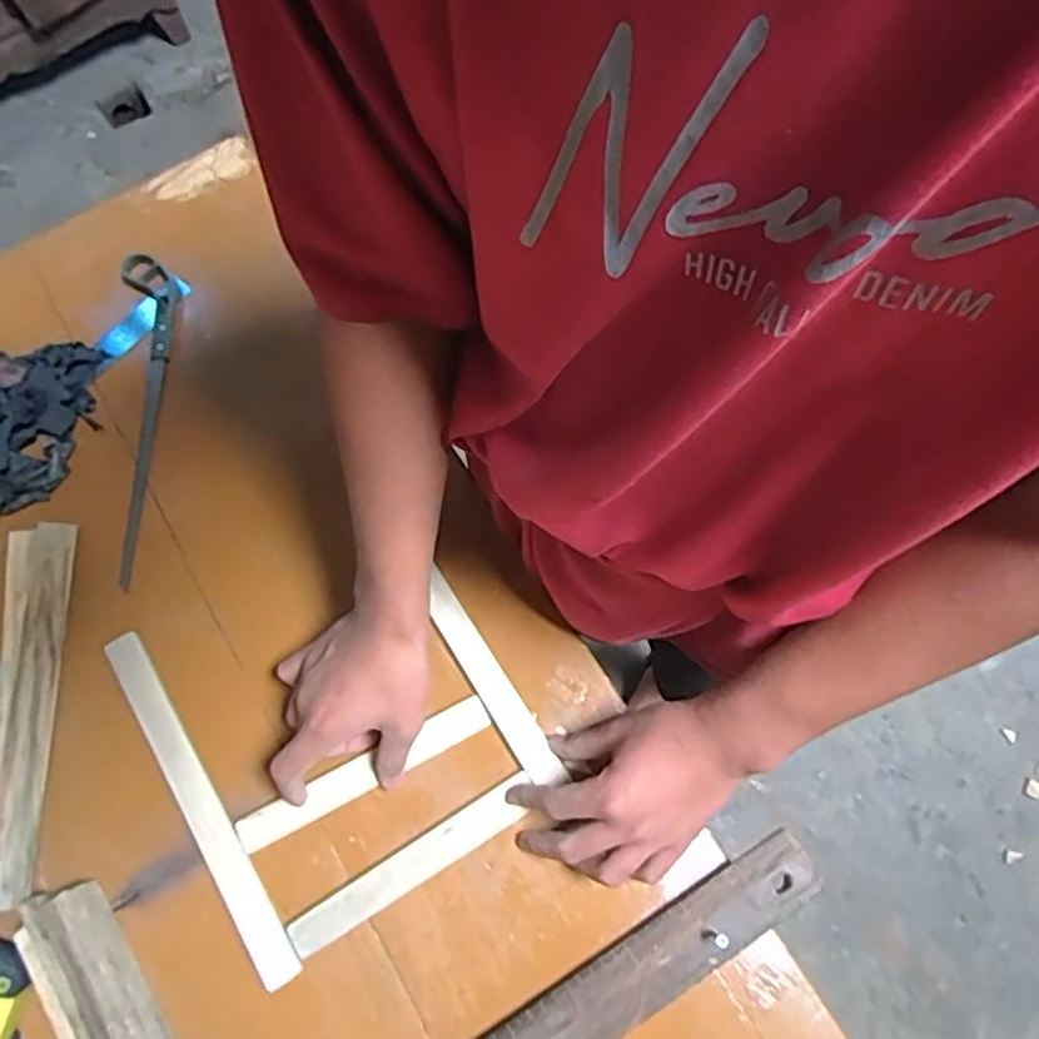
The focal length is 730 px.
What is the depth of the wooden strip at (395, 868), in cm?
54.8
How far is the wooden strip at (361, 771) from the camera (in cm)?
56.8
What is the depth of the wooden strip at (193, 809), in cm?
56.5
